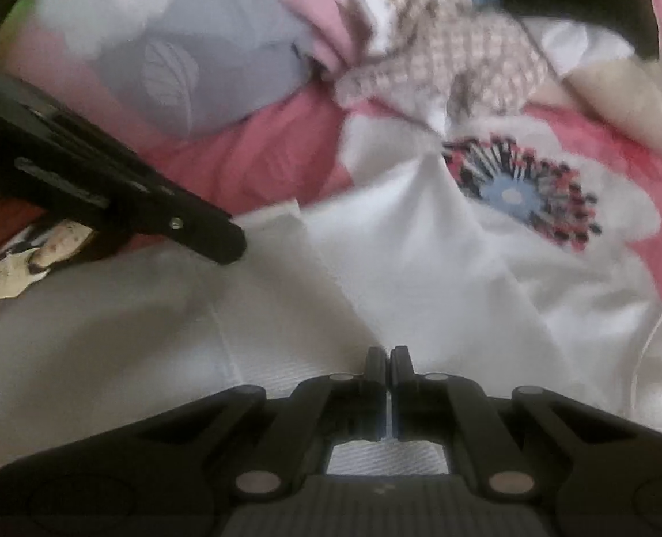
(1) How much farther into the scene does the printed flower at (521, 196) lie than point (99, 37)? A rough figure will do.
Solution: 0.06 m
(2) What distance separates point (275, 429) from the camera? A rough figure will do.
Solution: 0.07 m
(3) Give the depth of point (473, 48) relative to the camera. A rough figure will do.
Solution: 0.26 m
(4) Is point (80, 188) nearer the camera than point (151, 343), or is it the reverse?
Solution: Point (80, 188)
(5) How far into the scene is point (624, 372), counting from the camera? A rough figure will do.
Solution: 0.16 m
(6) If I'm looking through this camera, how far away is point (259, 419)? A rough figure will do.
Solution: 0.08 m
